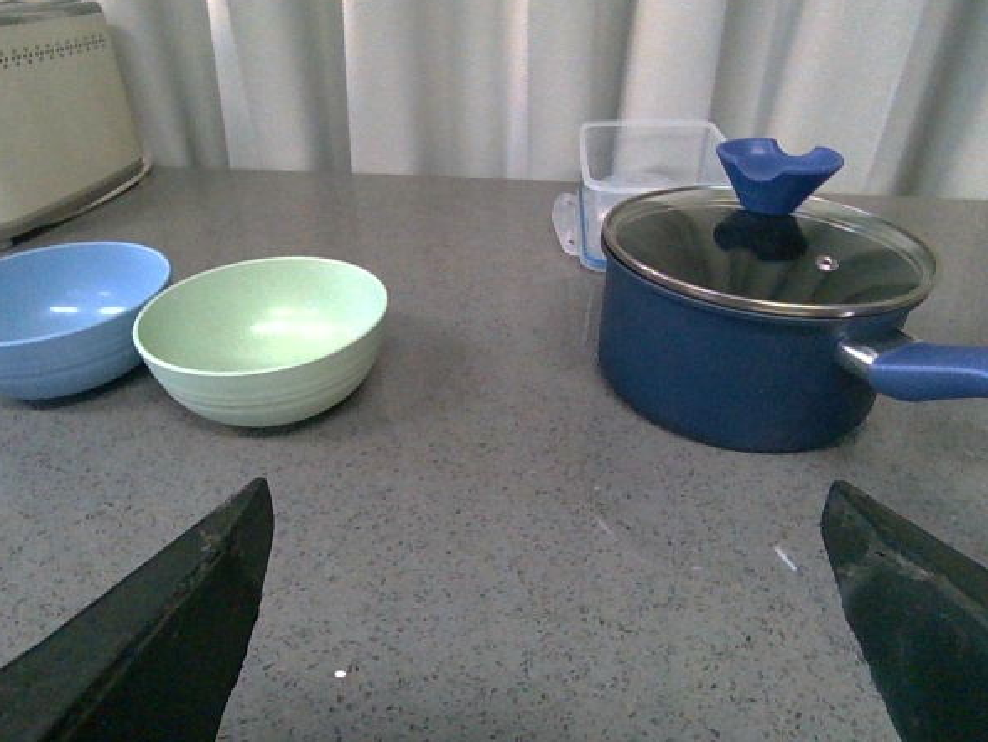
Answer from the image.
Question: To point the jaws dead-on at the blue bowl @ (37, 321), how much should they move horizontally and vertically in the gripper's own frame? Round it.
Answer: Left 0.30 m / down 0.13 m.

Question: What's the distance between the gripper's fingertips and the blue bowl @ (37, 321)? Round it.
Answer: 0.45 m.

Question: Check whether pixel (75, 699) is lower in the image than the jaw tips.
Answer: Yes.

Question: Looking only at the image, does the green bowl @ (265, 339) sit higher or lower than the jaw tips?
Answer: Higher.

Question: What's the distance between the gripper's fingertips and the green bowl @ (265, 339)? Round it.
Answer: 0.36 m.

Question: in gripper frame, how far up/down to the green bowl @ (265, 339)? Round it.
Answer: Down 0.14 m.

